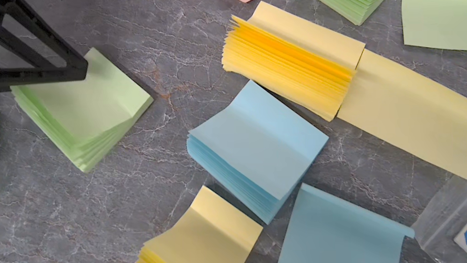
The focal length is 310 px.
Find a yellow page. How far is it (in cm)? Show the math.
Pixel: (400, 105)
Edge pixels: (403, 149), (435, 82)
Span in the image = √((435 − 403)² + (149 − 82)²) = 74 px
True span ≈ 6.1 cm
Depth = focal length × true span / span in the image = 310 × 6.1 / 74 = 25.6 cm
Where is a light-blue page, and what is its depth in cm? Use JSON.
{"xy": [342, 242], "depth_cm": 21.5}
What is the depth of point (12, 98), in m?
0.288
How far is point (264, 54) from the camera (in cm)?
25.3
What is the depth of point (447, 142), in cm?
24.3
